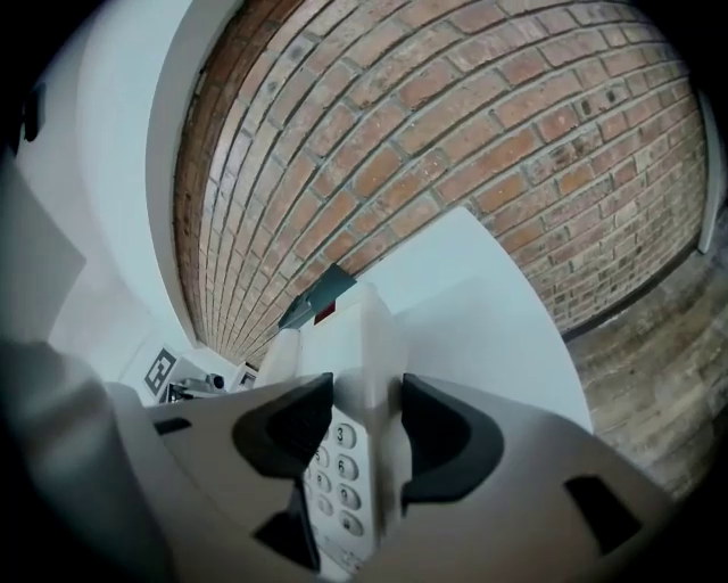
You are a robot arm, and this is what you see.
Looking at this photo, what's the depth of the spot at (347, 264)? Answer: 45.7 cm
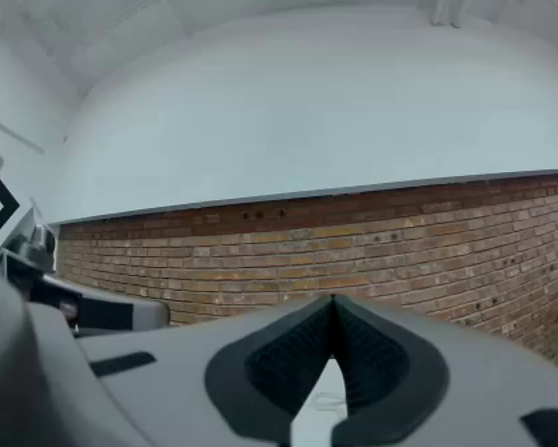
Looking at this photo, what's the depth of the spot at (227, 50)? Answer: 126.9 cm
